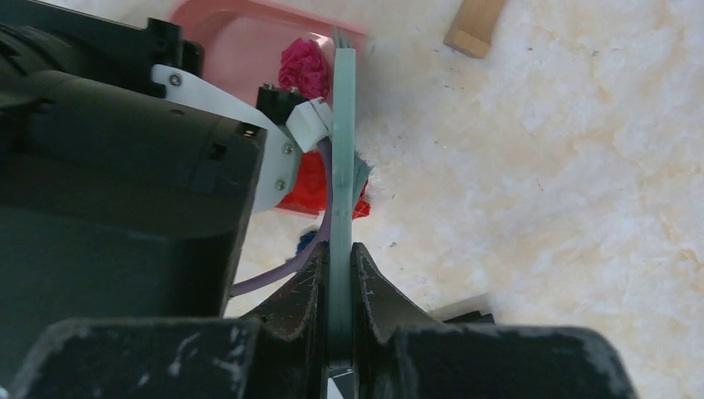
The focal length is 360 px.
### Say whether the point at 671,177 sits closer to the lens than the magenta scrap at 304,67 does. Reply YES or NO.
NO

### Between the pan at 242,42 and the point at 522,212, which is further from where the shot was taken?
The point at 522,212

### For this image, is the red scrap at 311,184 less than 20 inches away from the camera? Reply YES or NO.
YES

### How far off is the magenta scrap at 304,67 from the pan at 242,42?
~5.0 centimetres

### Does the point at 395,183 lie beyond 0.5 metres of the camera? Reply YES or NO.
NO

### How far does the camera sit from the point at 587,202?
~29.5 centimetres

